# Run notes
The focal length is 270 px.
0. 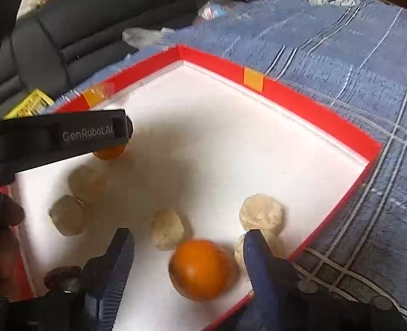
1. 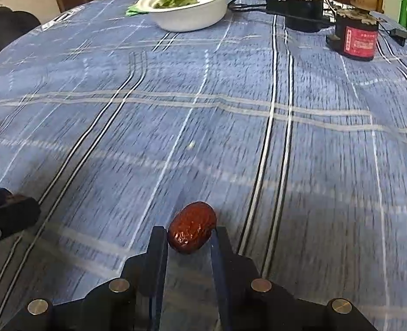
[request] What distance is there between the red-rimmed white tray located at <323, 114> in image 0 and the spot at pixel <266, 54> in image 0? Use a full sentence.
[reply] Measured point to point, the red-rimmed white tray located at <323, 114> in image 0 and the spot at pixel <266, 54> in image 0 are 14.3cm apart.
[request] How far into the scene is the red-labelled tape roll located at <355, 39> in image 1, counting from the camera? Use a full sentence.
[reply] Along the camera's viewing axis, the red-labelled tape roll located at <355, 39> in image 1 is 25.3cm out.
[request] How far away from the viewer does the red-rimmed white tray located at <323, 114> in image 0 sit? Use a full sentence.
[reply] The distance from the camera to the red-rimmed white tray located at <323, 114> in image 0 is 19.6cm.
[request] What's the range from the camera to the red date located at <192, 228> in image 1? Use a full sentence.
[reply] The red date located at <192, 228> in image 1 sits 11.8cm from the camera.
